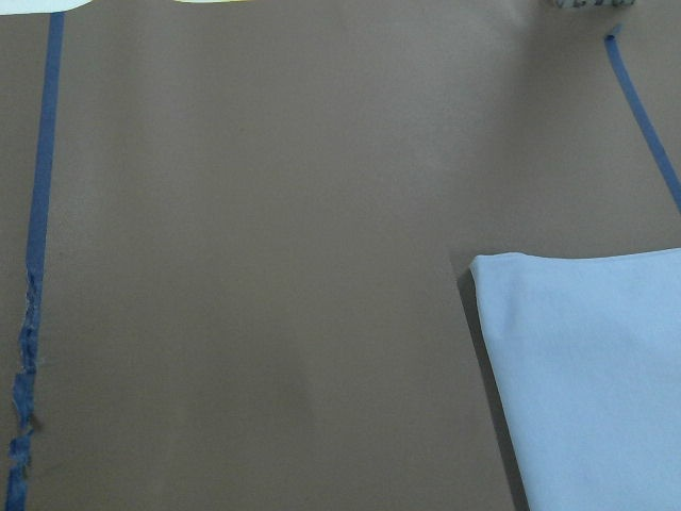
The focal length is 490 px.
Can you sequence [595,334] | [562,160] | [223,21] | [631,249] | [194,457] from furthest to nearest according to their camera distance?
[223,21], [562,160], [631,249], [595,334], [194,457]

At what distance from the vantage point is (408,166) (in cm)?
32.0

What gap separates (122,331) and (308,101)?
0.612ft

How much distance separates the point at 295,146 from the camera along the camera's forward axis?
1.048 ft

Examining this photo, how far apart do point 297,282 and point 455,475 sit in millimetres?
131

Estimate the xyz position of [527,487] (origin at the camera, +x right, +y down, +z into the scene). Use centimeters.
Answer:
(9.3, 11.4, 24.7)

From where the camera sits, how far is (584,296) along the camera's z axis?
0.954 ft

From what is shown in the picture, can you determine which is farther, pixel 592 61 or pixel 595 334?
pixel 592 61

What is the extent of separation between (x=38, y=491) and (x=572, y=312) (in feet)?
0.962

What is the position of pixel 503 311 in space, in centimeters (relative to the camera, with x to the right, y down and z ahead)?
(9.3, 3.0, 28.3)

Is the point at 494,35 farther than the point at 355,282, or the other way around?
the point at 494,35

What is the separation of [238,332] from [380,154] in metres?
0.144

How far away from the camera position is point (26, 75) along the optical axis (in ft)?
1.073

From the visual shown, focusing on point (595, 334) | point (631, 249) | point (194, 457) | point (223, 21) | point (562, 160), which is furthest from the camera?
point (223, 21)

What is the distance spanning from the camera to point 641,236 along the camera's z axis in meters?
0.311

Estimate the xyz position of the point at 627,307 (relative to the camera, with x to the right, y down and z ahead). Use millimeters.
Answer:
(168, 29, 290)

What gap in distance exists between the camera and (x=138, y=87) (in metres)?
0.329

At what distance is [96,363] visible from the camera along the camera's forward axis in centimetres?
25.8

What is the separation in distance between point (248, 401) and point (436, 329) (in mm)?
110

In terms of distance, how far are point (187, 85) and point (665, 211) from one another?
32.5 centimetres

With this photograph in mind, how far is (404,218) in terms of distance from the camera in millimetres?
305

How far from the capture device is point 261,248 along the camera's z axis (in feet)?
0.952

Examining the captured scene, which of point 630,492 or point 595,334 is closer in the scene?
point 630,492
